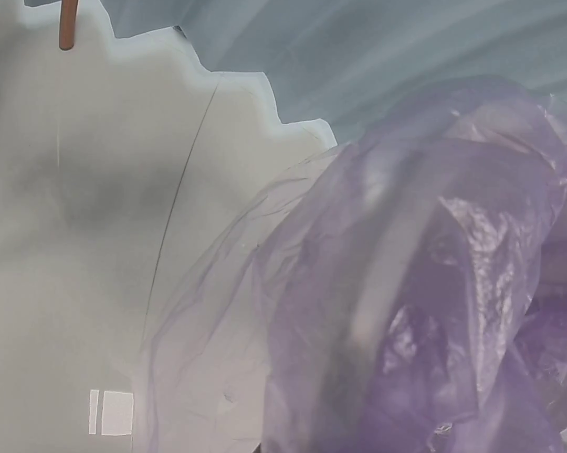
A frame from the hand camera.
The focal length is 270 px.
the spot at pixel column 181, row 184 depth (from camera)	46.6 centimetres
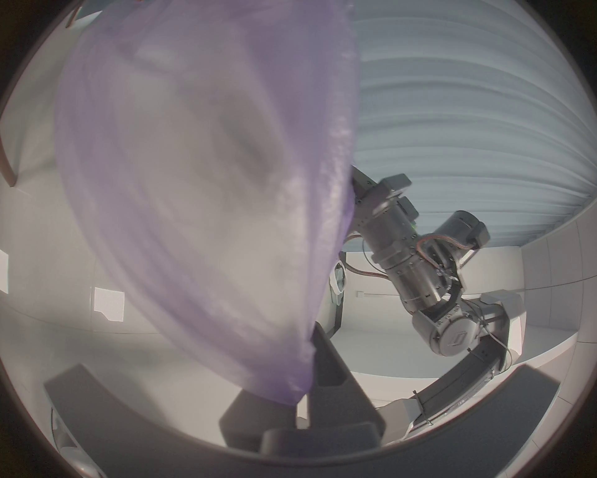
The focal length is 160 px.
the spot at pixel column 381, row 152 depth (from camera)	58.8 centimetres
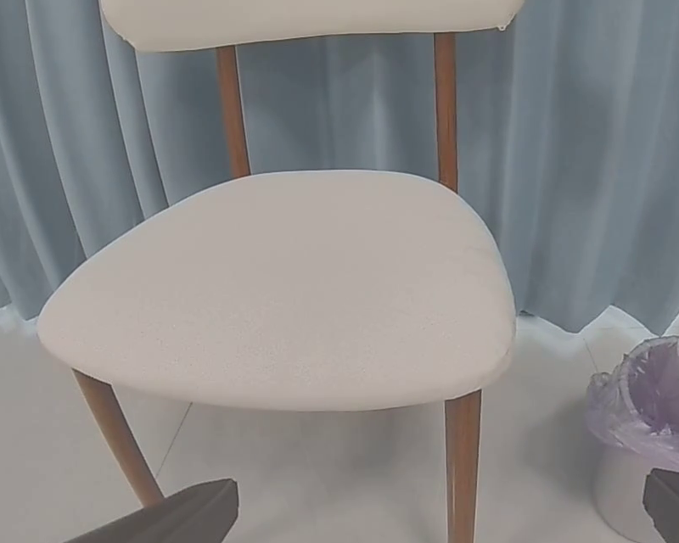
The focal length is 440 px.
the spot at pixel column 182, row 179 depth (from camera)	76.0 centimetres
